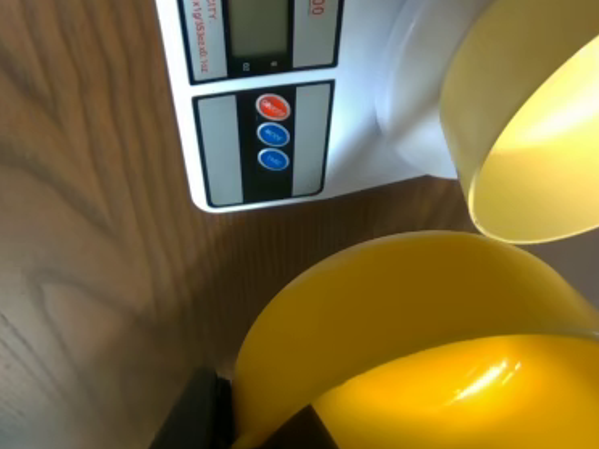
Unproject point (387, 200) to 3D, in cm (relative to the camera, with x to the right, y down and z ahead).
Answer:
(5.1, -1.5, 31.8)

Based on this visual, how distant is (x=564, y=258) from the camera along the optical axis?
0.476 meters

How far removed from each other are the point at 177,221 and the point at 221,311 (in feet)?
0.353

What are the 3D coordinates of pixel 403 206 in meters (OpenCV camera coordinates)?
(0.062, -0.011, 0.329)

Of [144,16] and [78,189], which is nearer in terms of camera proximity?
[144,16]

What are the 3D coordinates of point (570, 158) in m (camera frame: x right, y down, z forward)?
(0.115, -0.029, 0.238)

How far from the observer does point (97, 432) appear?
1.524 feet

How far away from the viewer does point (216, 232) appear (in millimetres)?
288

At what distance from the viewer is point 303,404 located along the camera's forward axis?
70mm

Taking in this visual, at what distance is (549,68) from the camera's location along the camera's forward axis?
0.485ft

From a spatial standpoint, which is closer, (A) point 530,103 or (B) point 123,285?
(A) point 530,103

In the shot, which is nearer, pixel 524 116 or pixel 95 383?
pixel 524 116

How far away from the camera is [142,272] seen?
0.296 meters

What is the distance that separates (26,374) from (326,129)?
0.273m

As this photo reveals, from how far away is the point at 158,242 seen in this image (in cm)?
27.8

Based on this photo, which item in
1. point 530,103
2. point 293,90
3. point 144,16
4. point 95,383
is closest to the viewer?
point 144,16

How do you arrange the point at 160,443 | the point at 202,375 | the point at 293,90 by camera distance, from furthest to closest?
the point at 293,90
the point at 202,375
the point at 160,443

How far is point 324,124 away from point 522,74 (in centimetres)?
8.4

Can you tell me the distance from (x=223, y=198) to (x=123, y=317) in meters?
0.134

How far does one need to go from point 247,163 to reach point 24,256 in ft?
0.416

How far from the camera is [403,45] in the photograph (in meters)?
0.187

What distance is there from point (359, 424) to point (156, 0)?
0.138 meters

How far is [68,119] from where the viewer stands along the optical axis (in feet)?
0.655
